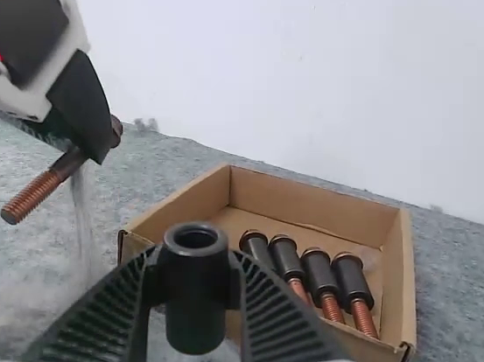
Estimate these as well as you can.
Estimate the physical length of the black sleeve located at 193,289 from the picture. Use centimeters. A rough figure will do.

4

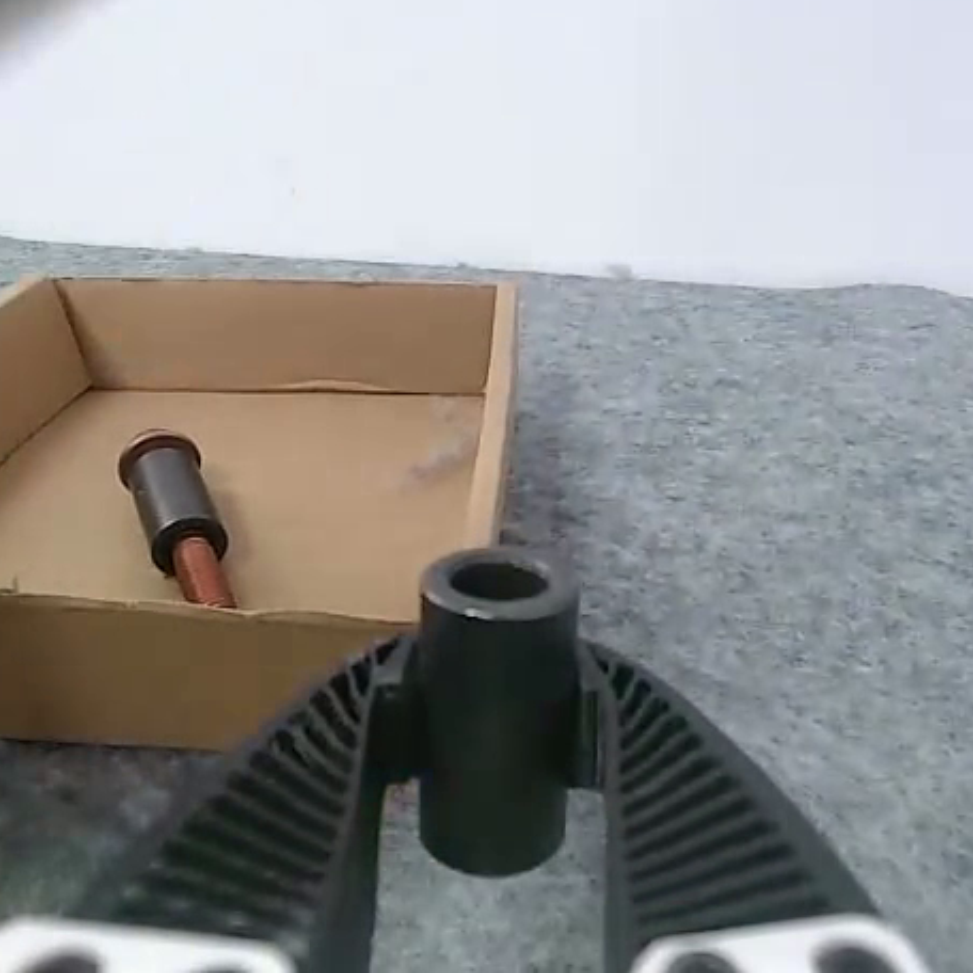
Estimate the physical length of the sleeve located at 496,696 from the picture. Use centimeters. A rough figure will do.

4

